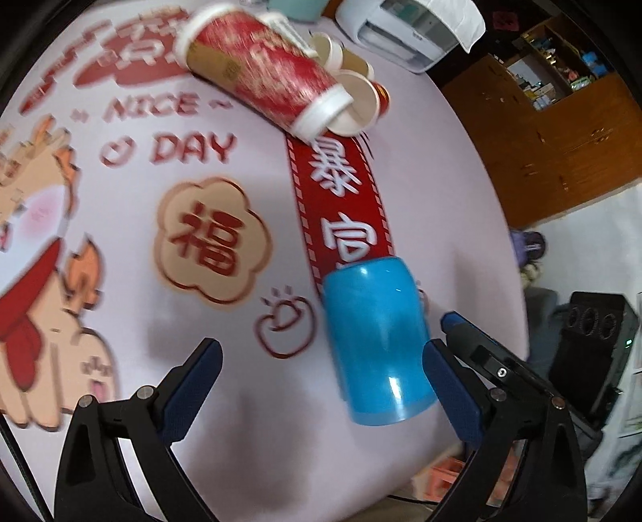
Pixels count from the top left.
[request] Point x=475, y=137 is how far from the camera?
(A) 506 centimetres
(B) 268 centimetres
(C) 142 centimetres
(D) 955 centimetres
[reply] C
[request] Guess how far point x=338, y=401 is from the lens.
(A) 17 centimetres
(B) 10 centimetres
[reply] A
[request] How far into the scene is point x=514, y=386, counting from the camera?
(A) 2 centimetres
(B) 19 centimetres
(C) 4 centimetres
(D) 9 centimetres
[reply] D
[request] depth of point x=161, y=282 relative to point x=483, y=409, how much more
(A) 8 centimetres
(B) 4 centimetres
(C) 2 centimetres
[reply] A
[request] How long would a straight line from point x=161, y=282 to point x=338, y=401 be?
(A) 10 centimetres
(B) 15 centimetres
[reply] B
